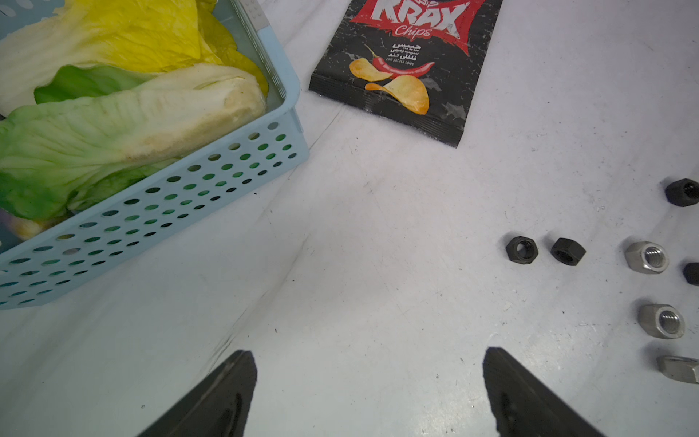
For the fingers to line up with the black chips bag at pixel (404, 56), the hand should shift five centimetres to the right.
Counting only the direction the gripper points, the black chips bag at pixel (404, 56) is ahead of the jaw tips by twenty-three centimetres.
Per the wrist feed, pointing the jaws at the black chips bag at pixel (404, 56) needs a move up.
